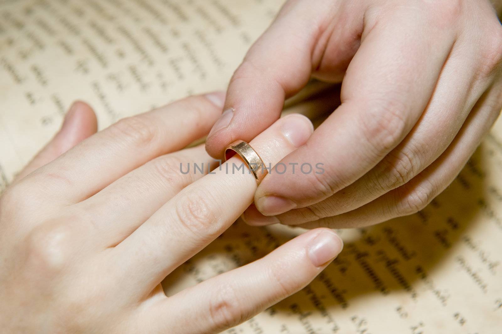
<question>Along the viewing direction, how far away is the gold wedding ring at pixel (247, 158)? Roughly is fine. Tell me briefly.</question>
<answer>Measured from the camera, the gold wedding ring at pixel (247, 158) is 26 cm away.</answer>
